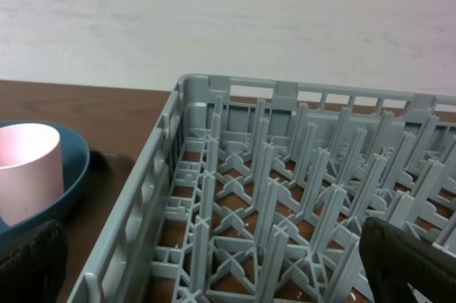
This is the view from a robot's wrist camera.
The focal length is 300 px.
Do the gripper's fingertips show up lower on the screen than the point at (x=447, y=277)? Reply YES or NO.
NO.
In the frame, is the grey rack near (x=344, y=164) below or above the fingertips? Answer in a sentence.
In the frame, the grey rack near (x=344, y=164) is above the fingertips.
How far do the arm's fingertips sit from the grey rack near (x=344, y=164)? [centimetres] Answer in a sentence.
It measures 31.5 centimetres.
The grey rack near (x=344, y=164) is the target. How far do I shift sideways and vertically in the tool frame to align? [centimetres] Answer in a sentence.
Move 16.5 centimetres right and 11.3 centimetres down.
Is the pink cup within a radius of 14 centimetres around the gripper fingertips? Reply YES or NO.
NO
